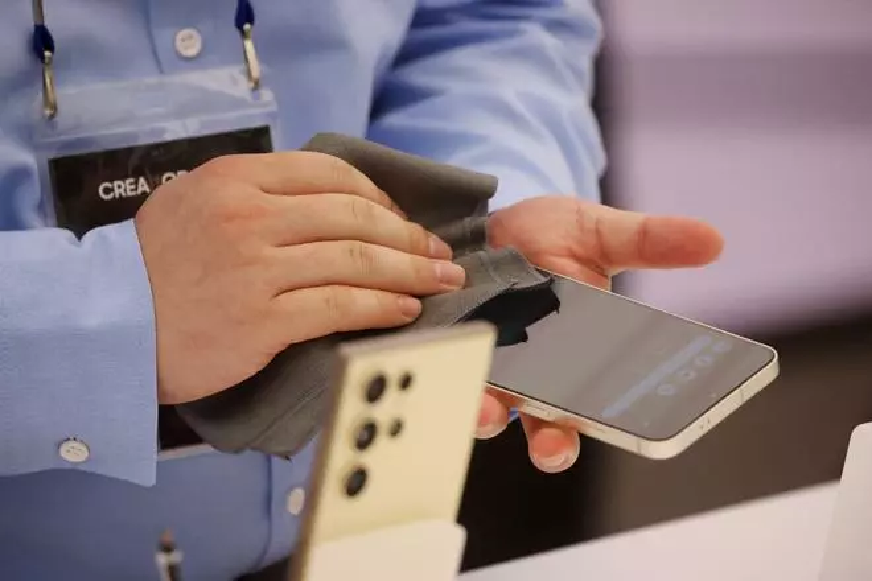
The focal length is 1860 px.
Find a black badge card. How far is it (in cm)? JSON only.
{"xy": [134, 174], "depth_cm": 103.9}
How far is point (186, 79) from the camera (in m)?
1.06
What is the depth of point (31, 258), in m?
0.92
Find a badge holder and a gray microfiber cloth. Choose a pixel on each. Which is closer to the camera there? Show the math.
Badge holder: pixel (142, 139), depth: about 104.1 cm
Gray microfiber cloth: pixel (309, 363), depth: about 90.6 cm
Depths: 90.6 < 104.1
Answer: gray microfiber cloth
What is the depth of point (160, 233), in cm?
91.5
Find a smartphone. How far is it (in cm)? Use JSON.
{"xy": [621, 366], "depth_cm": 94.5}
